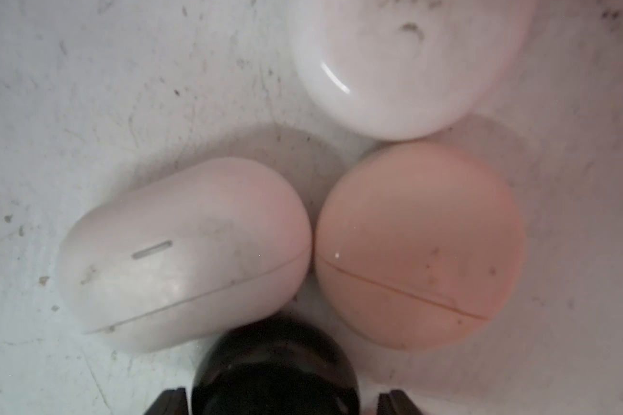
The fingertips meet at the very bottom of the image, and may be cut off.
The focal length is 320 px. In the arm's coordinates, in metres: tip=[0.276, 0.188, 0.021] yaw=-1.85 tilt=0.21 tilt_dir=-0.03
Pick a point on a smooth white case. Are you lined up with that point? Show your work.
Smooth white case: pixel (187, 259)
Going straight down, the gripper lands at: (291, 409)
Offset right in the image ≈ -0.024 m
Offset up in the image ≈ 0.047 m
Image right, in the arm's axes = (cos(yaw), sin(yaw)) = (cos(-1.85), sin(-1.85)) = (-0.276, -0.961)
Image up, in the arm's axes = (-sin(yaw), cos(yaw)) = (0.961, -0.276)
Move = offset right * image right + offset up * image up = -0.024 * (-0.276, -0.961) + 0.047 * (0.961, -0.276) = (0.052, 0.010) m
Target = tip + move = (0.276, 0.188) + (0.052, 0.010) = (0.328, 0.198) m
Distance to move = sqrt(0.052^2 + 0.010^2) = 0.053 m
Lined up (within 0.02 m)? 0.053 >= 0.02, so no
